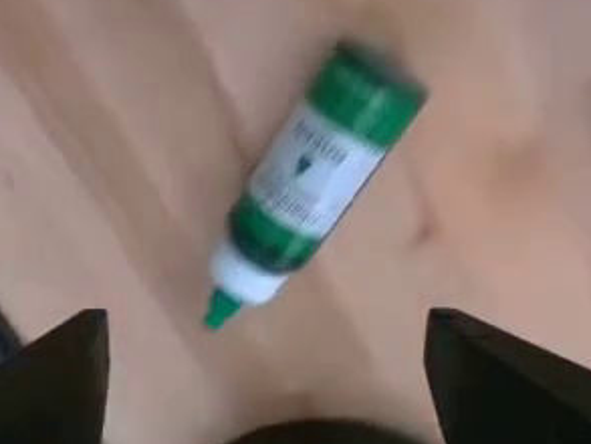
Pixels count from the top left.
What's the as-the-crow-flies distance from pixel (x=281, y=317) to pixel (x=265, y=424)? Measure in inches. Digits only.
2.3
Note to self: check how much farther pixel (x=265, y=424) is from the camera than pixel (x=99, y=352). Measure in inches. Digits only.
8.2
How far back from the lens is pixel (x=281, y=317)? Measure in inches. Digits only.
10.9
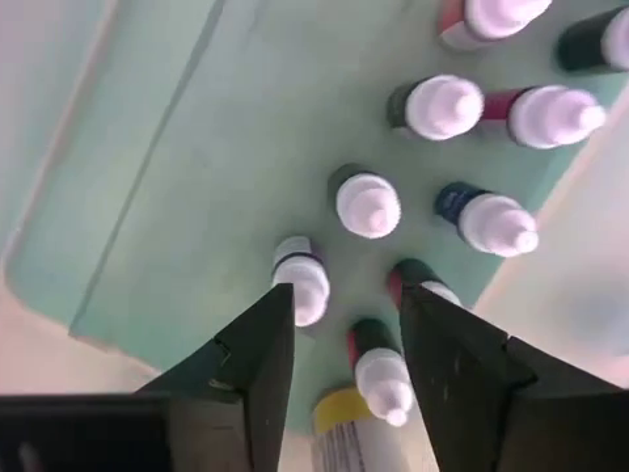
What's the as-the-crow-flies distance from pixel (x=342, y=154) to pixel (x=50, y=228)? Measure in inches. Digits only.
4.3
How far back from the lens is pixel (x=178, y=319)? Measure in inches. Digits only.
6.6
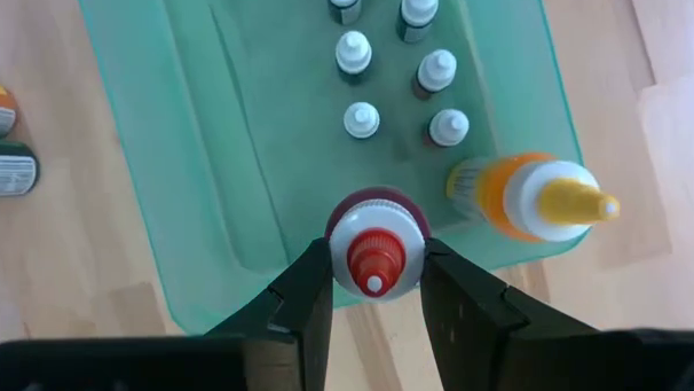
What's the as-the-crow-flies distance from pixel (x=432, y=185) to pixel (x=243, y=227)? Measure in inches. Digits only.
4.6
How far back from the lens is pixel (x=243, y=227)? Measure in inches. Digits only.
8.9
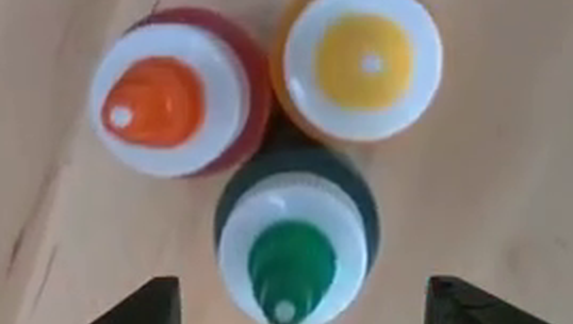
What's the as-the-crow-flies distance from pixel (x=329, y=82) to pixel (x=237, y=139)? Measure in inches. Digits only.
0.9
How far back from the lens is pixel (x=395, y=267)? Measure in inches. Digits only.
8.7
